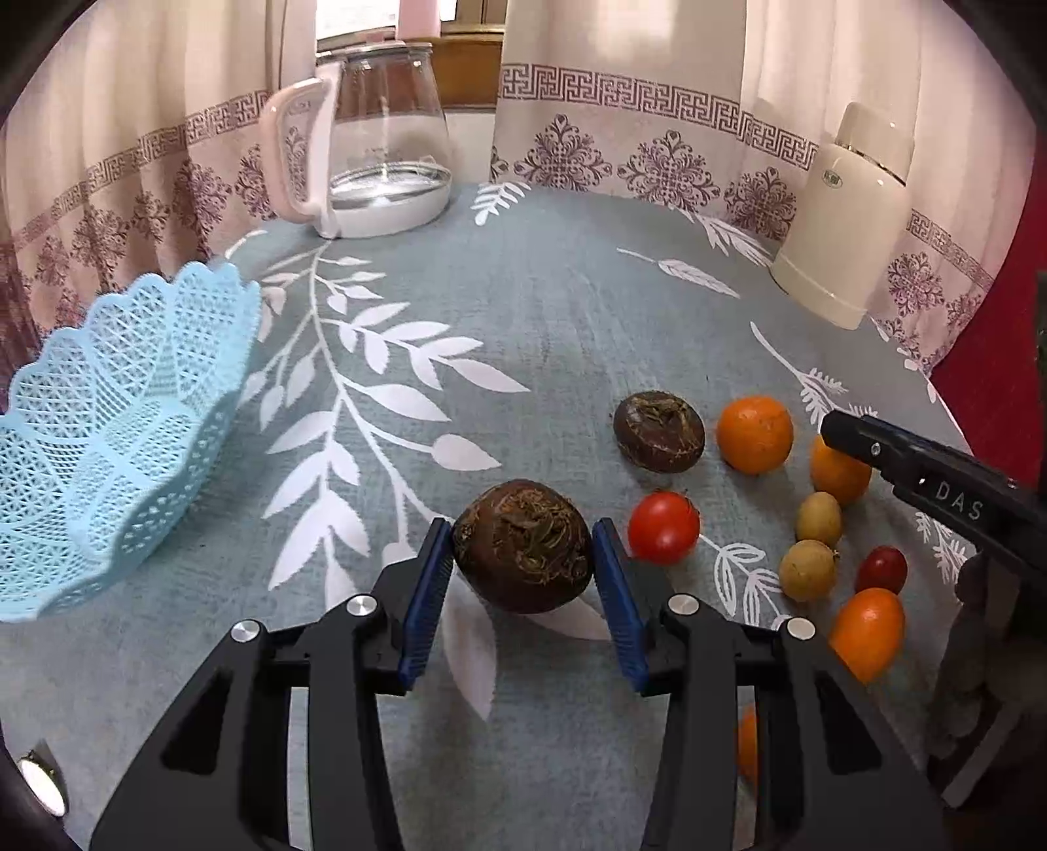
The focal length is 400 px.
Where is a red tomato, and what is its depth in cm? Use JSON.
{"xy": [663, 524], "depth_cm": 13.3}
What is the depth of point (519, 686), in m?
0.110
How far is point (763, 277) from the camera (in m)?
0.356
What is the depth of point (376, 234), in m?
0.324
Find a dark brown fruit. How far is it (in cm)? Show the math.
Position in the image: (521, 542)
Edge pixels: (482, 494), (567, 601)
Size in pixels = sqrt((567 - 482)**2 + (601 - 494)**2) = 137 px
Real size ~ 4.0 cm
Distance = focal length * real size / size in pixels = 400 * 4.0 / 137 = 11.7 cm
